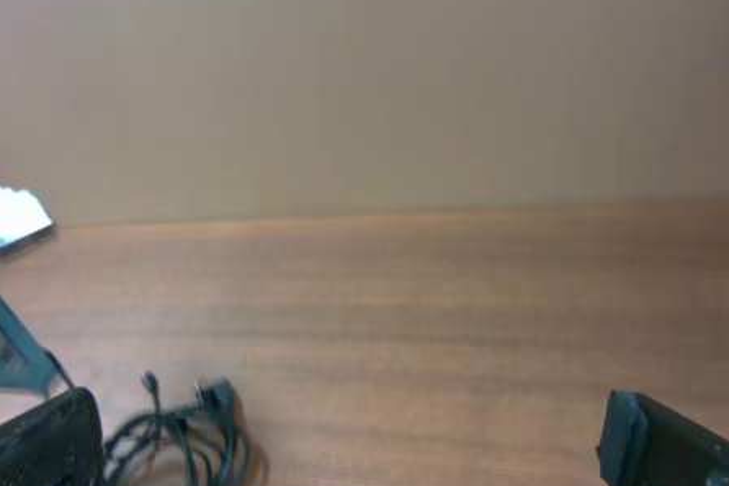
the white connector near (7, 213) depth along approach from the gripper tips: 10.1 in
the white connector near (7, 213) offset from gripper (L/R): left: 9.6 in
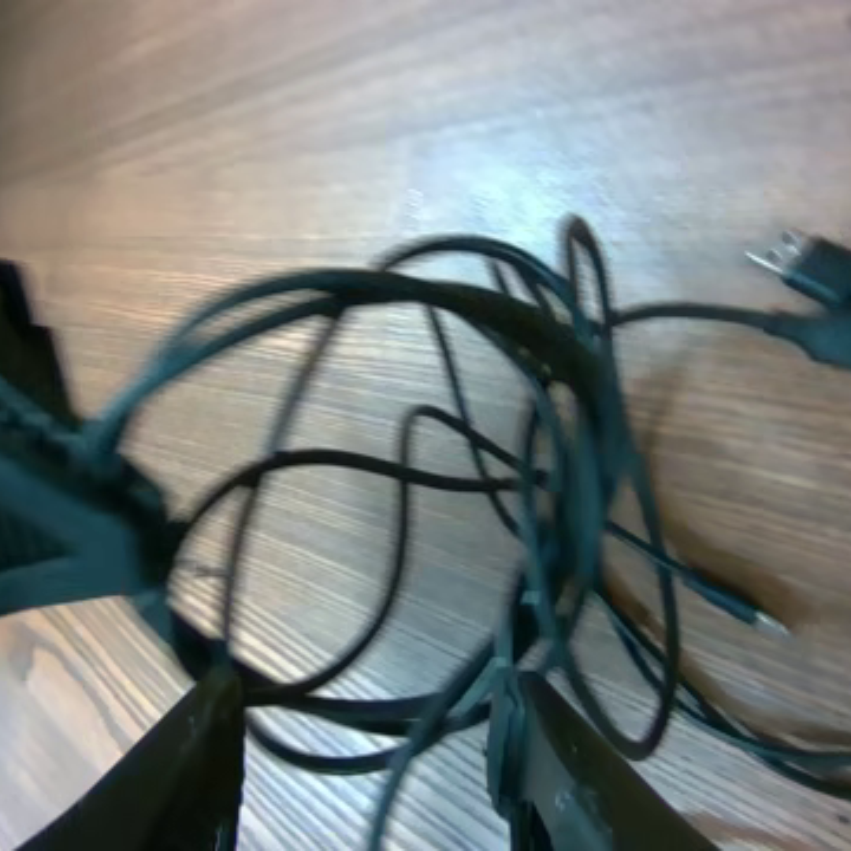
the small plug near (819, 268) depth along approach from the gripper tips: 5.2 in
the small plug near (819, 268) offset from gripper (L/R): right: 4.6 in
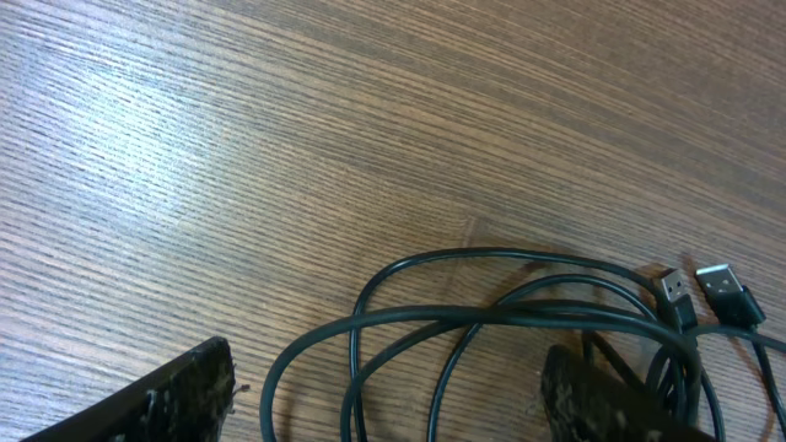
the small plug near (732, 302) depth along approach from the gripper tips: 2.7 in
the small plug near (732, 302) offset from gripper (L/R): right: 5.8 in
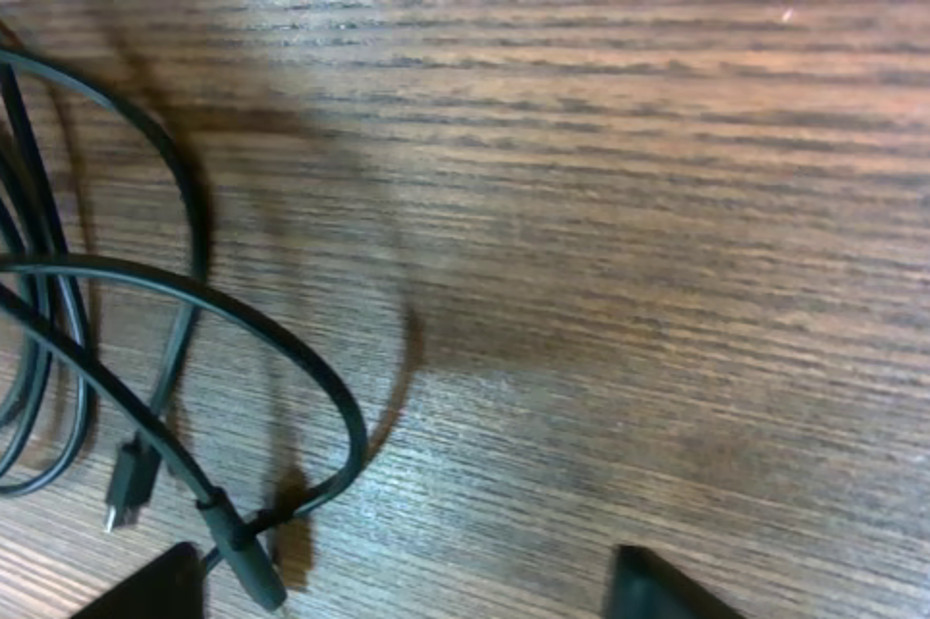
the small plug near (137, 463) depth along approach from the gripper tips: 2.2 in
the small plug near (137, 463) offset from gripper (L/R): left: 2.7 in
